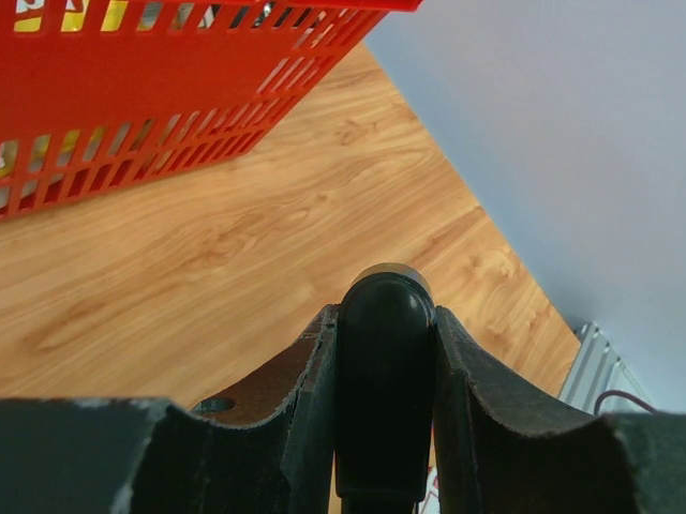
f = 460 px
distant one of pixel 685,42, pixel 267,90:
Pixel 685,42
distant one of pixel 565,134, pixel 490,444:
Pixel 565,134
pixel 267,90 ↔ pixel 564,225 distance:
516 mm
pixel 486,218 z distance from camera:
667 mm
